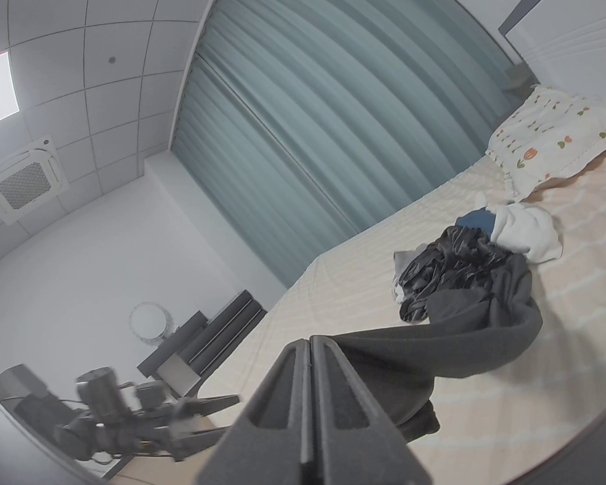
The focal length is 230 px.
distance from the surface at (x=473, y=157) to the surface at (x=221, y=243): 2.98 m.
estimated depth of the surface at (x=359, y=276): 1.04 m.
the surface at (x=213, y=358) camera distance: 2.49 m.
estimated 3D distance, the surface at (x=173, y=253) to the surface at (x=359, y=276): 2.85 m.
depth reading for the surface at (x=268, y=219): 2.70 m.
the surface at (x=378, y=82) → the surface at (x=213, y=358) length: 3.19 m.
